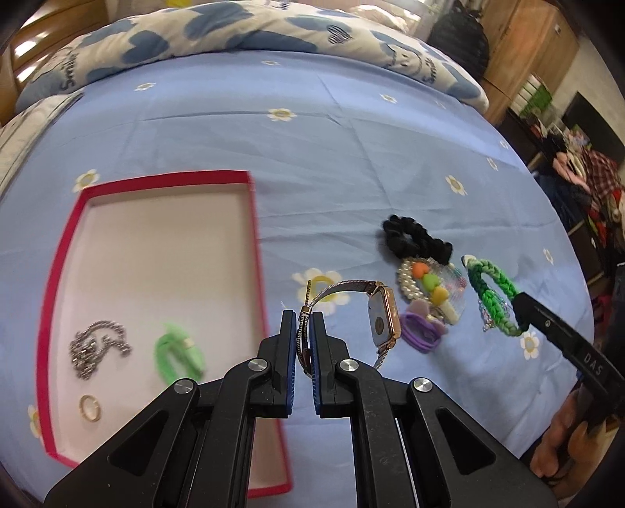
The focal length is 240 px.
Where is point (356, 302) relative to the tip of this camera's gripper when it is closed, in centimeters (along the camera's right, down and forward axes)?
(5.0, 0.6, 8.3)

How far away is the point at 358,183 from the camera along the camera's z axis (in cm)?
29.4

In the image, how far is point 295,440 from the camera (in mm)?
142

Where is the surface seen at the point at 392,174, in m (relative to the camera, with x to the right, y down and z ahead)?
(0.133, -0.123, 0.322)

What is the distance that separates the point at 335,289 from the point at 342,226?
13.0cm

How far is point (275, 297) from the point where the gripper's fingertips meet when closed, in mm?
75

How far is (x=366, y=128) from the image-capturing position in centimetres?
37.3

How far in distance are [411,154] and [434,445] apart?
428 mm

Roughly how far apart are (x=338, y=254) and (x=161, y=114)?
0.37 metres

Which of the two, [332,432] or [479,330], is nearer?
[332,432]

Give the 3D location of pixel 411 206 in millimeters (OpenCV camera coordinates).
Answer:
(148, -68, 296)

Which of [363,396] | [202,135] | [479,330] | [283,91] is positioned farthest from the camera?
[283,91]

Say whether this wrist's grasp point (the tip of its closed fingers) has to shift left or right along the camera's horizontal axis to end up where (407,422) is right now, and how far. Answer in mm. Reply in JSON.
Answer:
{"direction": "right", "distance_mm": 35}

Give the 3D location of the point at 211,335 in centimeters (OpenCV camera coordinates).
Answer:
(-7.1, 6.1, 17.4)

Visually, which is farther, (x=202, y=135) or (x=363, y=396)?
(x=202, y=135)

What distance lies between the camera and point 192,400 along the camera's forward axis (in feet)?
0.20

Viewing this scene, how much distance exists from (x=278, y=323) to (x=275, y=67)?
59.9 cm

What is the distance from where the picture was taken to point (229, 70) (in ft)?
1.39

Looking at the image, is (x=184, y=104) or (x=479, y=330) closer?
(x=479, y=330)

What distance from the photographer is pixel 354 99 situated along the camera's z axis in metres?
0.44

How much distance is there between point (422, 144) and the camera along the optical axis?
1.311 feet

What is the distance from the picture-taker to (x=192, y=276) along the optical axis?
196 millimetres

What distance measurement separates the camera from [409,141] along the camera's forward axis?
391 mm

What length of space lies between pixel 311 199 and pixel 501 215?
407mm

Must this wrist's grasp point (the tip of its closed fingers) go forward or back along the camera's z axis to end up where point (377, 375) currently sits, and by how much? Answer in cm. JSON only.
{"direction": "back", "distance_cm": 5.8}

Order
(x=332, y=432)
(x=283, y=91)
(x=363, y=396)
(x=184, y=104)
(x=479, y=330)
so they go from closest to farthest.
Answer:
1. (x=363, y=396)
2. (x=332, y=432)
3. (x=479, y=330)
4. (x=184, y=104)
5. (x=283, y=91)

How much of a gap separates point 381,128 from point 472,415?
1.527ft
